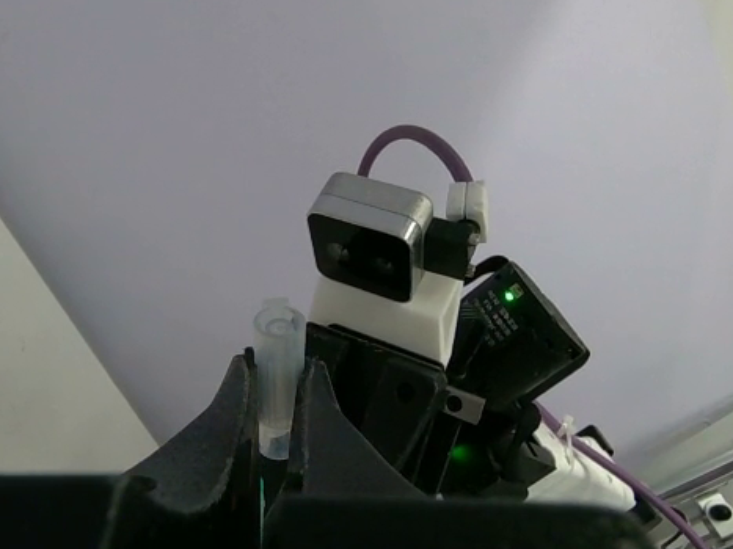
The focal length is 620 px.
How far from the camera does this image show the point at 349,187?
0.228 meters

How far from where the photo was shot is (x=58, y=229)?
2.472 ft

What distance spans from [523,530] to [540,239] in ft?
2.768

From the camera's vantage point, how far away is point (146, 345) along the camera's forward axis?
80.1 centimetres

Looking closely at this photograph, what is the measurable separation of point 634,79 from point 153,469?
2.851ft

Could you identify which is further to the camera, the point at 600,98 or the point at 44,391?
the point at 600,98

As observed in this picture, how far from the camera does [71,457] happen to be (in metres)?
0.583

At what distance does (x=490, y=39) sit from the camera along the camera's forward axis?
780 millimetres

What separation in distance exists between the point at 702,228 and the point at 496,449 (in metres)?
0.677

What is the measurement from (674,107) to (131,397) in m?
0.814

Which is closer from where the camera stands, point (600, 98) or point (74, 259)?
point (74, 259)

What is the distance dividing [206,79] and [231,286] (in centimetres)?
26.1

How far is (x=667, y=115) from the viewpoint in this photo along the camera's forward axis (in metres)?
0.833

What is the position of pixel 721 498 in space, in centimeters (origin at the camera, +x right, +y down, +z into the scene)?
(49.7, 31.5, 89.1)

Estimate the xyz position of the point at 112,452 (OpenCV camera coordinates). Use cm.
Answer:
(-28.7, 20.1, 66.2)

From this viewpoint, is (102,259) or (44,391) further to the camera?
(102,259)

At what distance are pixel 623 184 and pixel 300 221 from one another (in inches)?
16.93

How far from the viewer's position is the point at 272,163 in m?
0.775

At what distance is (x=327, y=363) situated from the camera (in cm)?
22.3

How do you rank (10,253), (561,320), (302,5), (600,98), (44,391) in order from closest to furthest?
(561,320), (44,391), (10,253), (302,5), (600,98)

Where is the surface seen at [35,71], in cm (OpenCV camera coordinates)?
(-39.9, -24.6, 71.2)

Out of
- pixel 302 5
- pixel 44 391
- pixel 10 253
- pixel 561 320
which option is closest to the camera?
pixel 561 320

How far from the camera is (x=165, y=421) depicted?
827 mm
